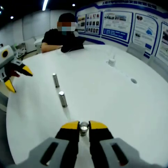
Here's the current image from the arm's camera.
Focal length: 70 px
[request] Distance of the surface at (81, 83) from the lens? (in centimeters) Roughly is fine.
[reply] Maybe 28 centimeters.
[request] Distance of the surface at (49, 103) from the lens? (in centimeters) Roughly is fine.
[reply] The camera is 21 centimeters from the surface at (49, 103).
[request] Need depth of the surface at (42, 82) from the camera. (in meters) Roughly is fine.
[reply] The surface at (42, 82) sits about 0.28 meters away.
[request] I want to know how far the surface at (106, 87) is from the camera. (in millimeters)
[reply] Approximately 273 millimeters.
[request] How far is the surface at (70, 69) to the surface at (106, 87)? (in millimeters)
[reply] About 199 millimeters, straight-line.
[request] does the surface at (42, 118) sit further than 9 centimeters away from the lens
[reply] yep
